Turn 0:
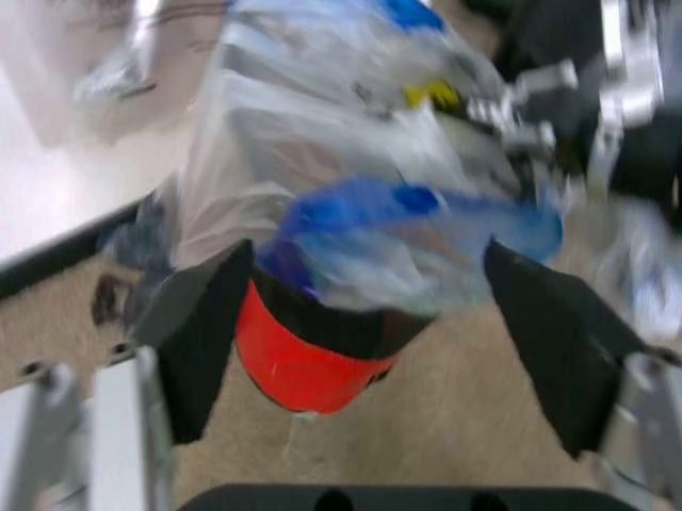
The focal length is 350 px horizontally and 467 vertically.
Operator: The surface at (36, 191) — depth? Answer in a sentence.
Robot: The surface at (36, 191) is at a depth of 43.3 cm.
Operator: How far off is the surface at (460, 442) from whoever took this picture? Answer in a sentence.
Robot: The photo places the surface at (460, 442) at a depth of 51.6 cm.
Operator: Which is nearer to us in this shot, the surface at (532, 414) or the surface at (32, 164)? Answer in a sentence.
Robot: The surface at (532, 414) and the surface at (32, 164) differ in depth, and the closer of them is the surface at (32, 164).
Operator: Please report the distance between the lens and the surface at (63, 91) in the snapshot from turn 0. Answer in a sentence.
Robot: Measured from the camera, the surface at (63, 91) in the snapshot from turn 0 is 34.0 cm away.
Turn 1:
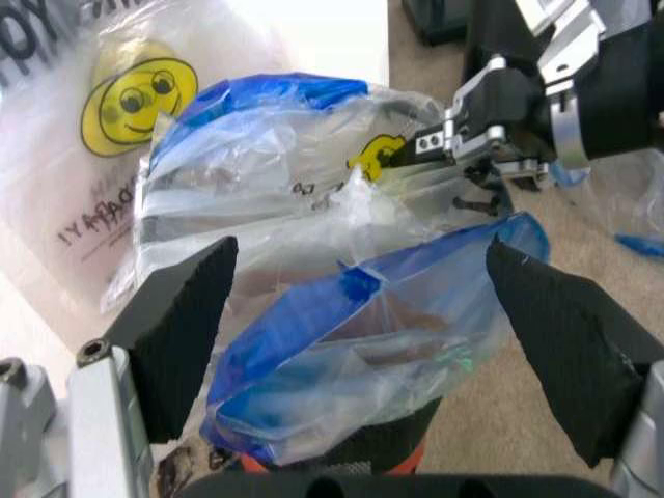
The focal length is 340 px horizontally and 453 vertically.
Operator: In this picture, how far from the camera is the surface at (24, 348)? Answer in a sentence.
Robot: The distance between the lens and the surface at (24, 348) is 38.5 cm.
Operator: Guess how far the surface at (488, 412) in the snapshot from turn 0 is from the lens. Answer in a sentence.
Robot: The camera sees the surface at (488, 412) in the snapshot from turn 0 at a depth of 54.4 cm.
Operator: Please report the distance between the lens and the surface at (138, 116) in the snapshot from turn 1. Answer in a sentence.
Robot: The surface at (138, 116) in the snapshot from turn 1 has a depth from the camera of 36.5 cm.
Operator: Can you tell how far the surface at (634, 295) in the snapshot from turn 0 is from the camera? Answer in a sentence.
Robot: The distance between the camera and the surface at (634, 295) in the snapshot from turn 0 comes out to 60.7 cm.
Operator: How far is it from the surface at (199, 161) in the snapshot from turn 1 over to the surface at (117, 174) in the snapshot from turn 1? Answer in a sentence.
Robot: The segment joining the surface at (199, 161) in the snapshot from turn 1 and the surface at (117, 174) in the snapshot from turn 1 has a length of 21.6 cm.
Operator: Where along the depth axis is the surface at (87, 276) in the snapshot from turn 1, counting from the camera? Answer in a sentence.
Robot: The estimated depth of the surface at (87, 276) in the snapshot from turn 1 from the camera is 36.5 cm.
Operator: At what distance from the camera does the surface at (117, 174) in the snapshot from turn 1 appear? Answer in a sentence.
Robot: The surface at (117, 174) in the snapshot from turn 1 has a depth from the camera of 36.7 cm.
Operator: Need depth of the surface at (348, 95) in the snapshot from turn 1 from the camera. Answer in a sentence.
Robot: The camera sees the surface at (348, 95) in the snapshot from turn 1 at a depth of 26.0 cm.
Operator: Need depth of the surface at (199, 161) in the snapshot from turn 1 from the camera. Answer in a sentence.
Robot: The surface at (199, 161) in the snapshot from turn 1 has a depth from the camera of 21.2 cm.
